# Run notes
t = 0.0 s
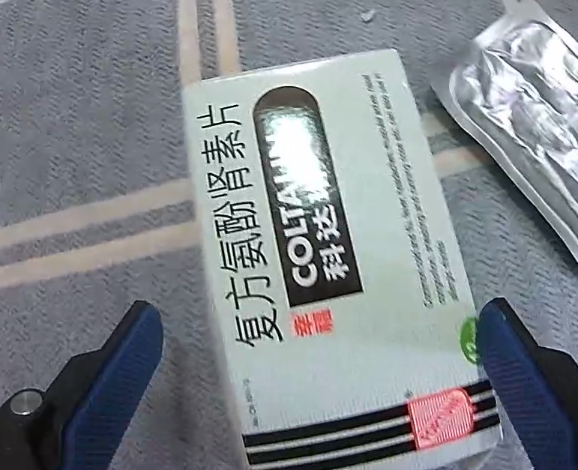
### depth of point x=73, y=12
16.6 cm

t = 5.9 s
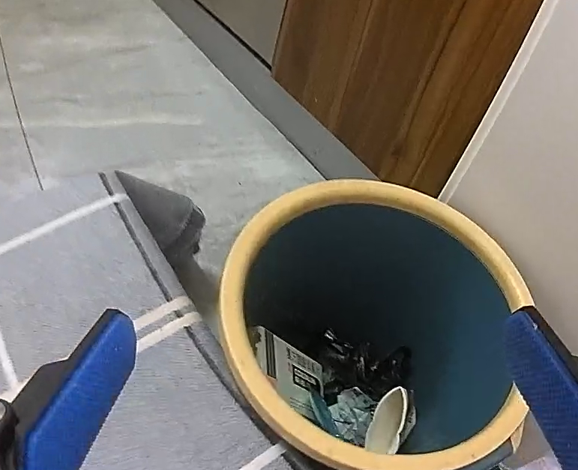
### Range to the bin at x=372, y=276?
47.4 cm

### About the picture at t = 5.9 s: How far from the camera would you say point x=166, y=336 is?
31.6 cm

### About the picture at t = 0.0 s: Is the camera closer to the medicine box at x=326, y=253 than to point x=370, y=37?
yes

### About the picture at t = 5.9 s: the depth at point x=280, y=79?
78.0 cm

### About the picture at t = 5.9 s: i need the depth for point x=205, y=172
76.0 cm

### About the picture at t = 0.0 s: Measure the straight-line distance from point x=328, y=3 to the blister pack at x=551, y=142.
9.8 cm

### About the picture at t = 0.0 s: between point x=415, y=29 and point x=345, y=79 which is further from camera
point x=415, y=29

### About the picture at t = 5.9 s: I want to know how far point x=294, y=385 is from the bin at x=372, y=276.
13.8 cm

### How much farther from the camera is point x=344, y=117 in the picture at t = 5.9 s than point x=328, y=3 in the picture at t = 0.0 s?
53.0 cm

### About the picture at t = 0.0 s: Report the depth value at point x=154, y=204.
15.0 cm

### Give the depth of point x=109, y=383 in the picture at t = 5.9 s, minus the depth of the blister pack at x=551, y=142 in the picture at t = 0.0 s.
-4.2 cm

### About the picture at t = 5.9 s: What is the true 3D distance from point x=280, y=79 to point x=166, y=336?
58.4 cm

